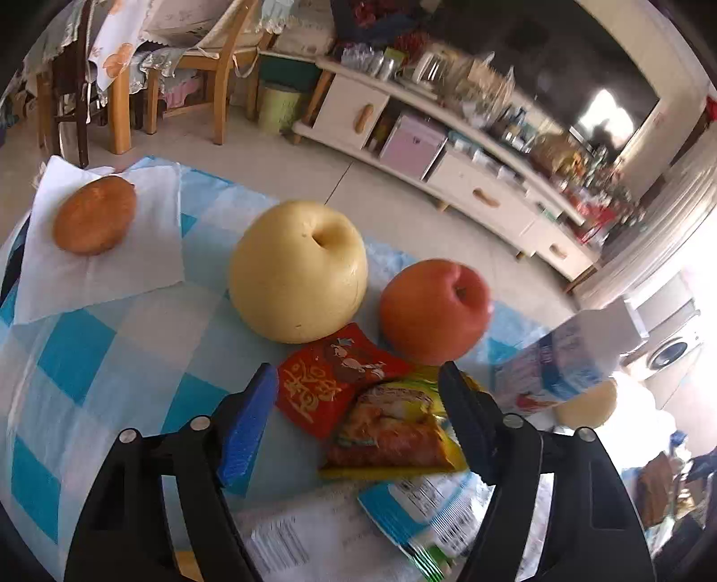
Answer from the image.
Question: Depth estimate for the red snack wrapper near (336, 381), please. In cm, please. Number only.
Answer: 13.4

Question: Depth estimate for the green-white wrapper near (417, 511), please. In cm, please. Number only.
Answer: 9.9

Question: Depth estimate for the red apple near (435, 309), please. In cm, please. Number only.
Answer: 15.0

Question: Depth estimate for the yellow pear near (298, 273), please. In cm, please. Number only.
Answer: 11.7

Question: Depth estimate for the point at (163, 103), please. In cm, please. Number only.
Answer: 86.8

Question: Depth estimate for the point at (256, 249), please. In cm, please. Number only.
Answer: 11.5

